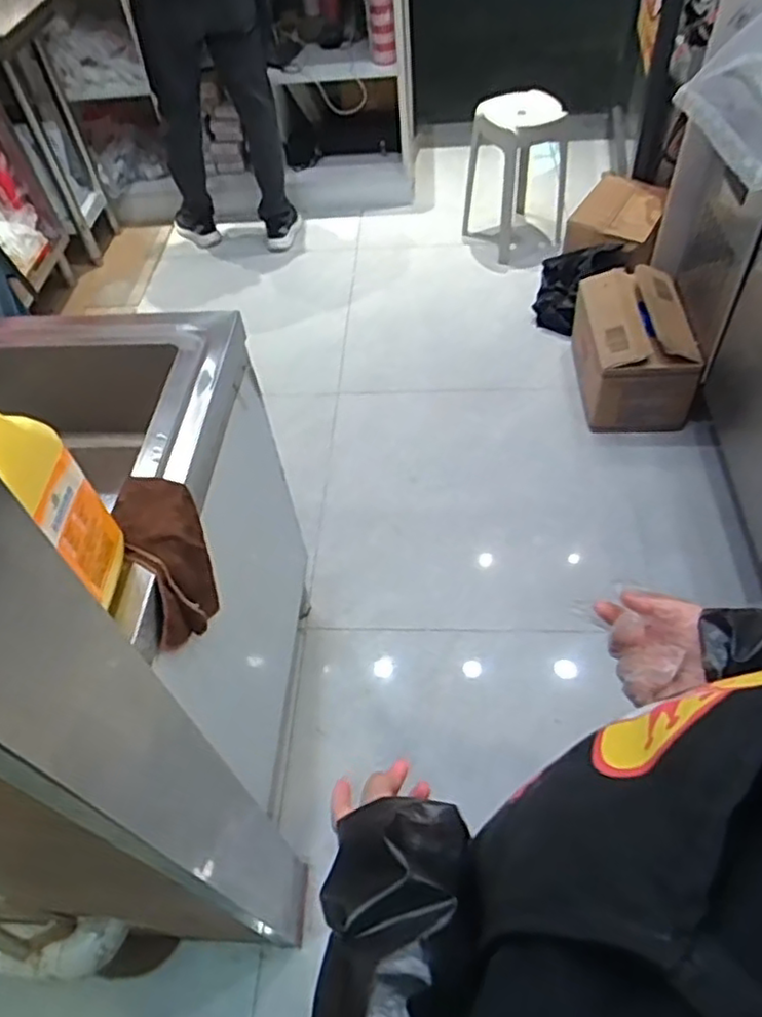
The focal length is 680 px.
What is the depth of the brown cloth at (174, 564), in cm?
80.4
